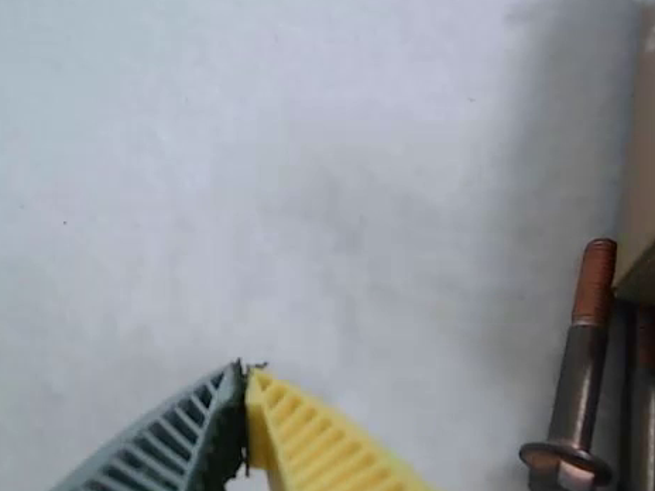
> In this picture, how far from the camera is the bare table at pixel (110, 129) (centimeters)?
About 23.0cm
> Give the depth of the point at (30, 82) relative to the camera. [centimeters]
About 24.5cm
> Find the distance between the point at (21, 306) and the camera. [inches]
About 7.8in
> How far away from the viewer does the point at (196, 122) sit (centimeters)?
About 22.9cm
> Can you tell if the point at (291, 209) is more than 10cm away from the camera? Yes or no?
Yes
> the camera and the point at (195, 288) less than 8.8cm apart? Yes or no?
No
